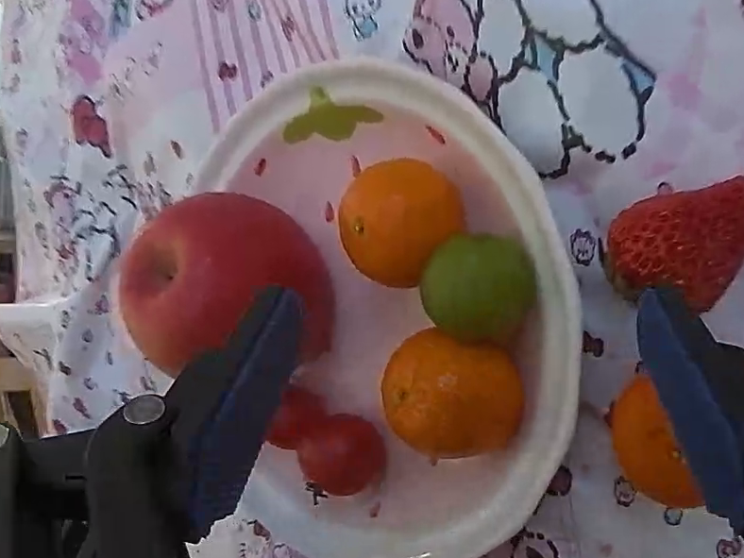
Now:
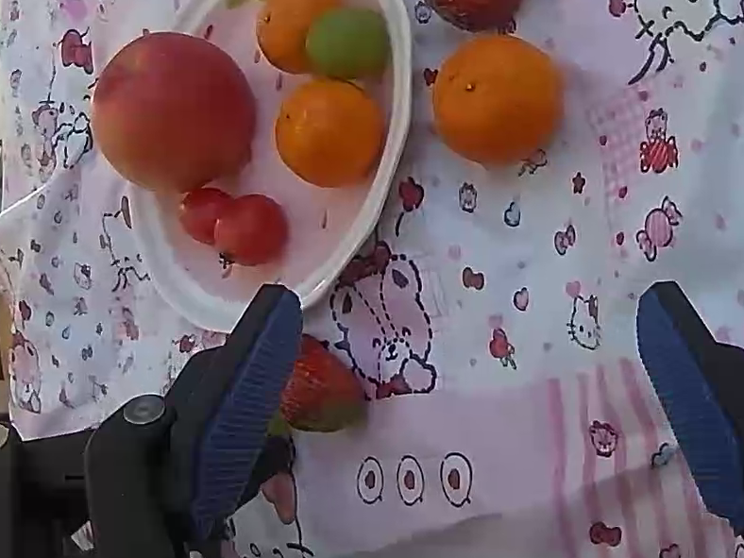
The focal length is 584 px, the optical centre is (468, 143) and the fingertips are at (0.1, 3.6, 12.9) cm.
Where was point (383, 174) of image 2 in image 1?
[530, 474]
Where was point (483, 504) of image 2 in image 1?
out of view
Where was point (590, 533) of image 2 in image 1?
out of view
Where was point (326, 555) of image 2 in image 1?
out of view
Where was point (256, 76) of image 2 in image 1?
[328, 241]
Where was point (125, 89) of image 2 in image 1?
[164, 289]
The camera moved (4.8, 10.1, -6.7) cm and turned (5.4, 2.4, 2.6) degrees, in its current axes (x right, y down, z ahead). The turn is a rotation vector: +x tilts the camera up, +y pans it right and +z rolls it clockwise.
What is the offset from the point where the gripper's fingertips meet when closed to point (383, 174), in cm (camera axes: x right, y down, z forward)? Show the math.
Match in image 1: (530, 474)
Lens distortion: too large to triangulate
Depth by eye ≈ 21.0 cm
Right of the camera = (x - centre x) · depth / focal length = (383 - 468) · 21.0 / 584 = -3.1 cm
Down from the camera = (y - centre y) · depth / focal length = (174 - 143) · 21.0 / 584 = 1.1 cm
From the fingertips = (right, down, depth) - fingertips = (-3.1, 1.1, 21.0) - (0.1, 3.6, 12.9) = (-3.2, -2.5, 8.1) cm
Would the fingertips close on that exact spot? no
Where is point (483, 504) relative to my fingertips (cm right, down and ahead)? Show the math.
Match in image 1: out of view, so can't triangulate
Depth by eye ≈ 16.1 cm
Right of the camera ≈ 0.5 cm
Down from the camera ≈ 11.6 cm
From the fingertips = (right, down, depth) - fingertips = (0.5, 11.6, 16.1) - (0.1, 3.6, 12.9) = (0.4, 8.0, 3.2) cm
Would the fingertips close on that exact spot? no
